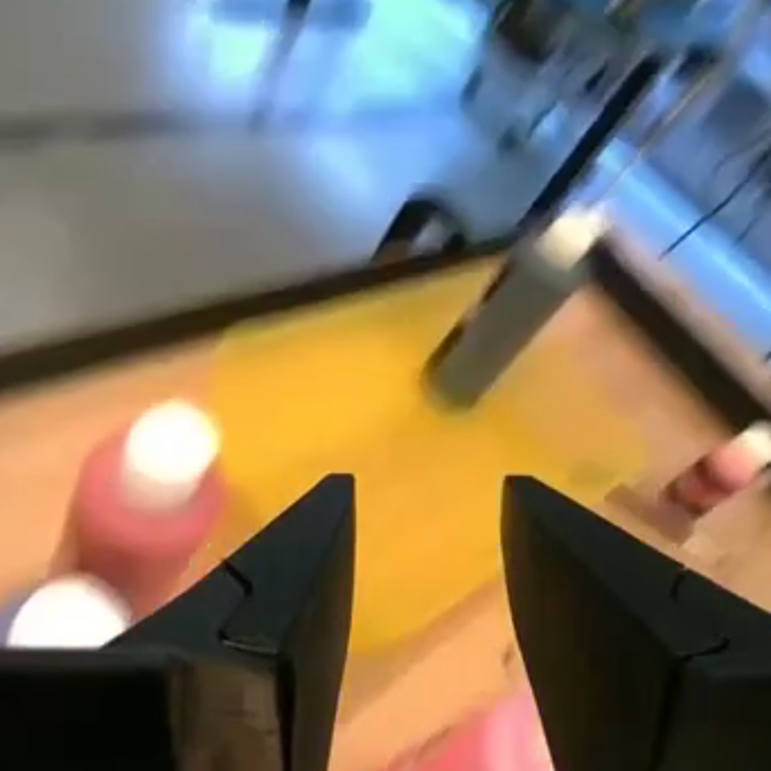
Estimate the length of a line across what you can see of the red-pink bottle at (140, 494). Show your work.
Real span ≈ 4.8 cm
Opposite edges: (86, 460), (206, 536)
Apparent span = √((206 − 86)² + (536 − 460)²) = 142 px
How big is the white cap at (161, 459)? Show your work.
Real span ≈ 3.7 cm
Opposite edges: (131, 503), (197, 409)
Apparent span = √((197 − 131)² + (503 − 409)²) = 115 px
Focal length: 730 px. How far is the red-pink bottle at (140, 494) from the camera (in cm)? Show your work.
Depth = focal length × real span ÷ apparent span = 730 × 4.8 ÷ 142 = 24.7 cm
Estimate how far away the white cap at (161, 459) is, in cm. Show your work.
Depth = focal length × real span ÷ apparent span = 730 × 3.7 ÷ 115 = 23.5 cm
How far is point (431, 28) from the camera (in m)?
3.486
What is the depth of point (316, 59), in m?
2.767
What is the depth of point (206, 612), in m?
0.064
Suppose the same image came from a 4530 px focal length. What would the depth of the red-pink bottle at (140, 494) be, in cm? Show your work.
Depth = focal length × real span ÷ apparent span = 4530 × 4.8 ÷ 142 = 153.1 cm
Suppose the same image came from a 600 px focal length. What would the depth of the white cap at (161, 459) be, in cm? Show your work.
Depth = focal length × real span ÷ apparent span = 600 × 3.7 ÷ 115 = 19.3 cm
